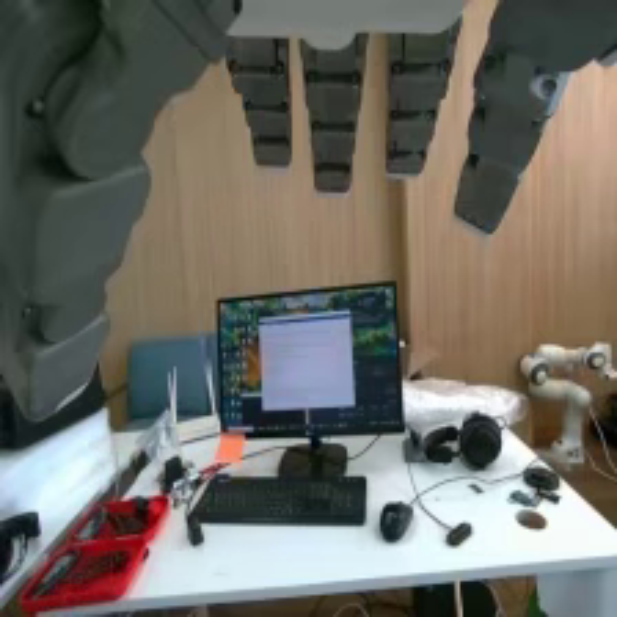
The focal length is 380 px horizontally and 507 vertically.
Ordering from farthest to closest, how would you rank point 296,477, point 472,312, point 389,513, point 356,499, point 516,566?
point 472,312 > point 296,477 > point 356,499 > point 389,513 > point 516,566

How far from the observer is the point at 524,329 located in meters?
2.641

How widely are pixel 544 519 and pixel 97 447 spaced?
133.1cm

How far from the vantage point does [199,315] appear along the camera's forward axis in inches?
113.24

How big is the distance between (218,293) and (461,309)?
1.764m

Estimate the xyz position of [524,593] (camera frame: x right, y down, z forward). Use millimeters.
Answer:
(913, 928, 1609)

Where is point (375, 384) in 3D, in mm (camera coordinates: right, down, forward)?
(182, 166, 1085)

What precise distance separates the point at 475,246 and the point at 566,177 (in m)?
0.799

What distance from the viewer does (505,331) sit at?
263.8cm

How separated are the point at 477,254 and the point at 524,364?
644 millimetres

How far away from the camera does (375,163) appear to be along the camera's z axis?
2.784 metres

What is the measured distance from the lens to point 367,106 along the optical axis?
9.061 feet

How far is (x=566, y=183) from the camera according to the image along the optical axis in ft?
8.809

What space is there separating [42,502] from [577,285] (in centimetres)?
323.1

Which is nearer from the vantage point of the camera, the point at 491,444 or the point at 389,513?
the point at 389,513

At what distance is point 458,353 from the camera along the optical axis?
2643mm

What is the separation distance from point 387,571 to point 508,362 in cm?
226.3

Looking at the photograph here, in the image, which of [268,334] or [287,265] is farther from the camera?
[287,265]

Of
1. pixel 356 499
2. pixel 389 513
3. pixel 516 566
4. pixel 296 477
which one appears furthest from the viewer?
pixel 296 477

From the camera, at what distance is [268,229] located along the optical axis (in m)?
2.830

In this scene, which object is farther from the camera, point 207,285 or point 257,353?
point 207,285

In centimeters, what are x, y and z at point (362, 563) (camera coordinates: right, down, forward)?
(10.3, 39.9, 77.7)

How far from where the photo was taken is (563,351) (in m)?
2.525
